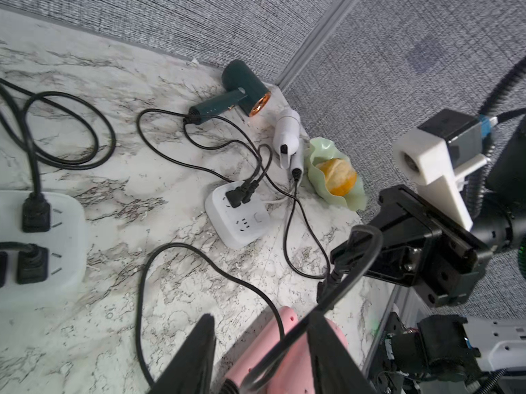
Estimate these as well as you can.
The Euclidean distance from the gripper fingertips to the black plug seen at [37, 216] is 0.22 m.
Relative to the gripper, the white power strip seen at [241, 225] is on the left.
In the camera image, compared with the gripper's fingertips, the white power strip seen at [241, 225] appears higher.
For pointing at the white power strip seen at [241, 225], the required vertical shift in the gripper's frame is down.
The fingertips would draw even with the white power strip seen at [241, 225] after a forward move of 0.23 m.
